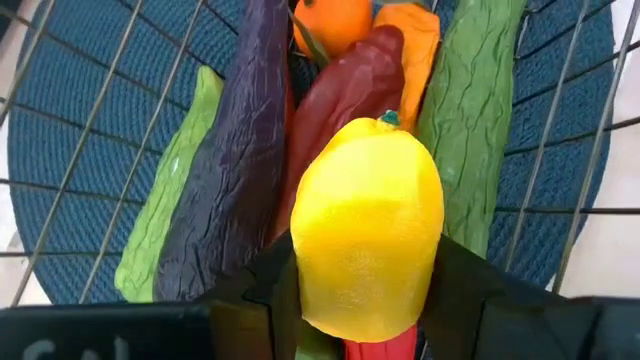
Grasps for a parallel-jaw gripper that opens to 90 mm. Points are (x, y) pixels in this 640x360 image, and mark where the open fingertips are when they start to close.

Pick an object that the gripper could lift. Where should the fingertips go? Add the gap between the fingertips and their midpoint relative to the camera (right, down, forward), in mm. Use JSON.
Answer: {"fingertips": [[523, 253], [595, 284]], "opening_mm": 34, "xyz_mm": [115, 42, 157]}

